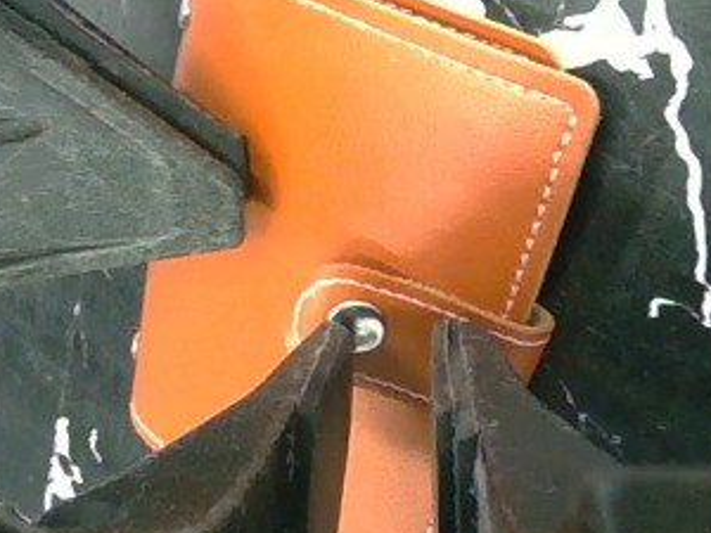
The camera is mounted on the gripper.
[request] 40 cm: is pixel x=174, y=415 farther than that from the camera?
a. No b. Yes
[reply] a.
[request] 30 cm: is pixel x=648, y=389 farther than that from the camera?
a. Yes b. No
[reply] b.
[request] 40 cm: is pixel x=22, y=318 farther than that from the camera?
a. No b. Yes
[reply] a.
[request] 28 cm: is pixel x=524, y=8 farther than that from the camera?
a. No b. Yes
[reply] a.
